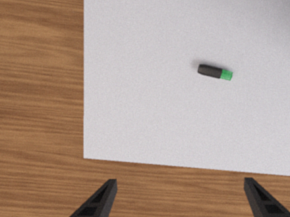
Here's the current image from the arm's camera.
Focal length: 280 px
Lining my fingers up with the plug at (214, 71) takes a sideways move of 4.6 centimetres to the right.
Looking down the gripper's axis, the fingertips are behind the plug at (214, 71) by 22.2 centimetres.
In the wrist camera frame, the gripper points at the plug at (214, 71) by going up.
